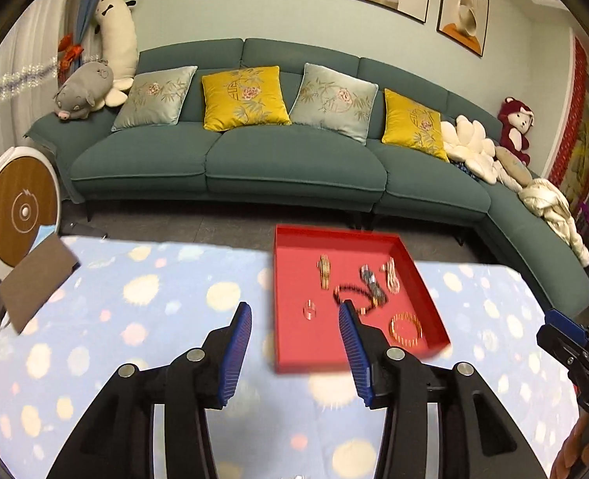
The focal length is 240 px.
deeper of the spot at pixel (289, 152) and the spot at pixel (229, 303) = spot at pixel (289, 152)
camera proximity the spot at pixel (347, 309) vs the spot at pixel (289, 168) = spot at pixel (347, 309)
the spot at pixel (126, 162) depth (centimetres) = 75.6
